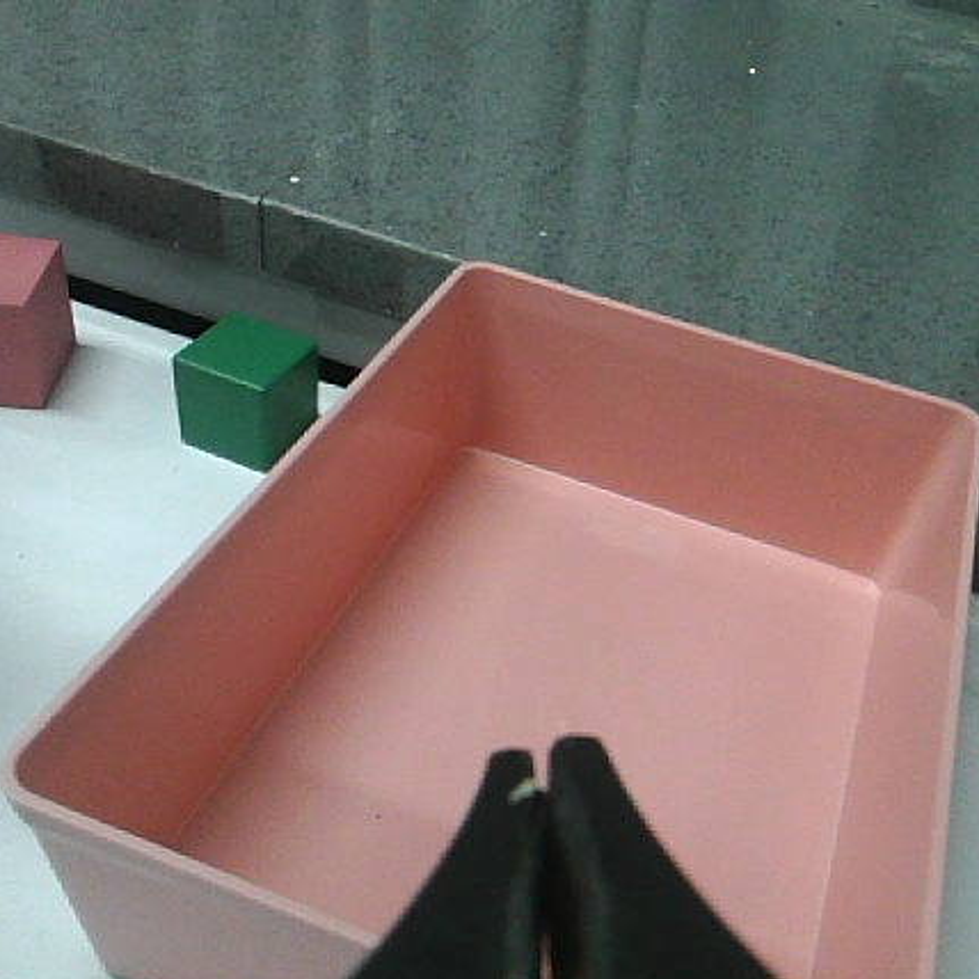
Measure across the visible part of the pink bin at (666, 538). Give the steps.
Actual size ≈ 25.3 cm
Opposite edges: (126, 628), (955, 706)
Size in pixels = √((955 − 126)² + (706 − 628)²) = 833 px
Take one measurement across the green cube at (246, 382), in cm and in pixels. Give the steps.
Actual size ≈ 6.7 cm
Opposite edges: (220, 454), (268, 323)
Size in pixels = √((268 − 220)² + (454 − 323)²) = 140 px
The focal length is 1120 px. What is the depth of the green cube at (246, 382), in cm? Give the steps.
Distance from the camera = focal length × actual size / size in pixels = 1120 × 6.7 / 140 = 53.6 cm
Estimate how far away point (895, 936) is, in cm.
31.3
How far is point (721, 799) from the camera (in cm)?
42.6
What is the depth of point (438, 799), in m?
0.408
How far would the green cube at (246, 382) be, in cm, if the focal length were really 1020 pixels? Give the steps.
Distance from the camera = focal length × actual size / size in pixels = 1020 × 6.7 / 140 = 48.8 cm
